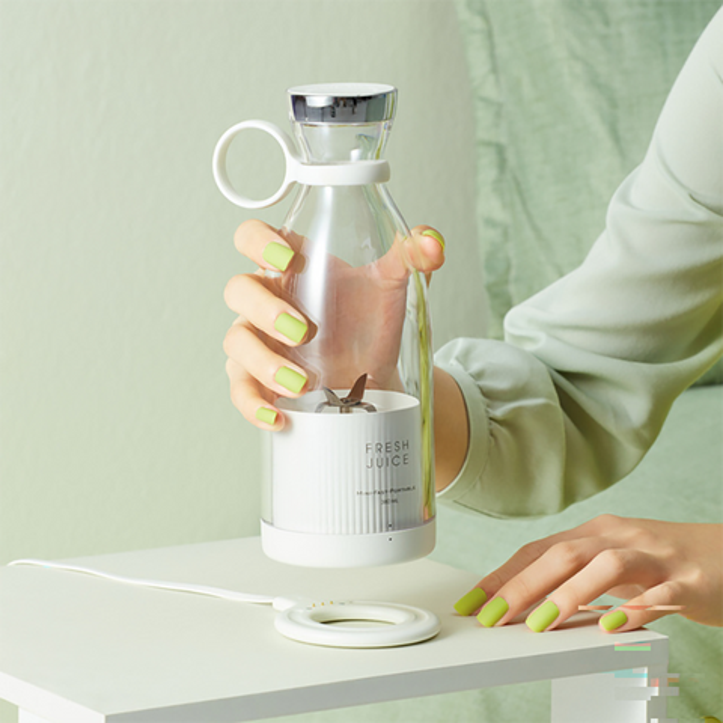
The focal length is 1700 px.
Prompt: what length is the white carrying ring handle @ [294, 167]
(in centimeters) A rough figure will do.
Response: 8 cm

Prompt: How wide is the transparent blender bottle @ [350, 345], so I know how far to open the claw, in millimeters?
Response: 66 mm

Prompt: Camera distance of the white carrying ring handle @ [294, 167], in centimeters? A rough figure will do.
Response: 79 cm

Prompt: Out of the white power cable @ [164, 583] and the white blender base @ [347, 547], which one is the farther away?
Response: The white power cable

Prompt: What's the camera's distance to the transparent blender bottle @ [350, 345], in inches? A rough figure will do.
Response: 32 in

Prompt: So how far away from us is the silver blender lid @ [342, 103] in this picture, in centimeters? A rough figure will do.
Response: 76 cm

